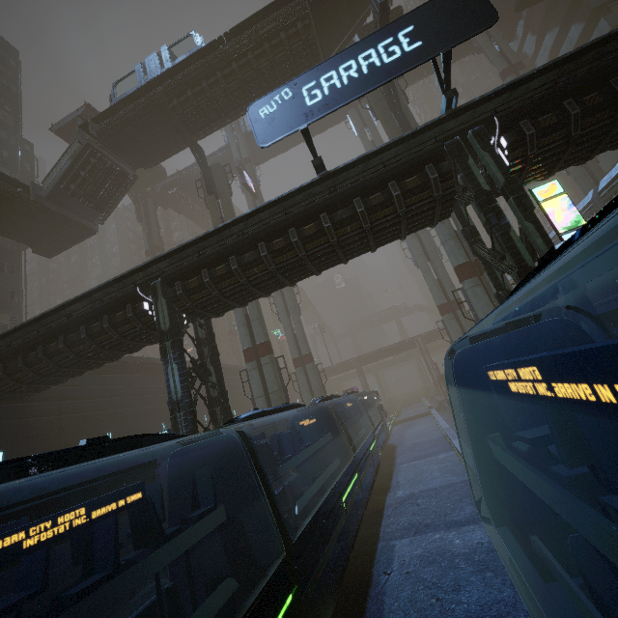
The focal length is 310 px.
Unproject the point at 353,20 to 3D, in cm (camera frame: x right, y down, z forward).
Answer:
(352, -2261, 2423)

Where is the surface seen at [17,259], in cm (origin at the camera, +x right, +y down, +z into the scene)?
(-3062, -523, 3250)

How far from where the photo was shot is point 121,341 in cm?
1441

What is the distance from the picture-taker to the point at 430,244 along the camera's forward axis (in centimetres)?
3083

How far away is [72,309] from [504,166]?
1864cm

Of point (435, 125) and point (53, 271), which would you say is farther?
point (53, 271)

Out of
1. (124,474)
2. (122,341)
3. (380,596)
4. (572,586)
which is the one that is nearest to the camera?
(572,586)

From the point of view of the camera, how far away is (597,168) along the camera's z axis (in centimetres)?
2786

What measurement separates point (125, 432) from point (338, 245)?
75.6 ft

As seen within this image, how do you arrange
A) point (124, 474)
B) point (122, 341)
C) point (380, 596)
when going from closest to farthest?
1. point (380, 596)
2. point (122, 341)
3. point (124, 474)

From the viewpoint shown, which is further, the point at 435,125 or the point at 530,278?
the point at 435,125

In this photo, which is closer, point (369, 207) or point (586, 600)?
point (586, 600)

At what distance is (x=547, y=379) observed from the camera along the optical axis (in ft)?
4.73

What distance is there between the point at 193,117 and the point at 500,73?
32034mm

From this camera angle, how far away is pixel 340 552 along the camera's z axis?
9156 mm

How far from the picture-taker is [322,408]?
14.8 meters

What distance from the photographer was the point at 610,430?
197 centimetres

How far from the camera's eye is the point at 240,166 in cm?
3553

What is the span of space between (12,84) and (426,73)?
5439 cm

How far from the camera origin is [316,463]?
14312 mm

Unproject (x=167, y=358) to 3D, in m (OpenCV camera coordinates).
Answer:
(-5.91, 2.08, 12.90)

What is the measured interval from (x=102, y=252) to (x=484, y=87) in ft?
290

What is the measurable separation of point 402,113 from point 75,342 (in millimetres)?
24545
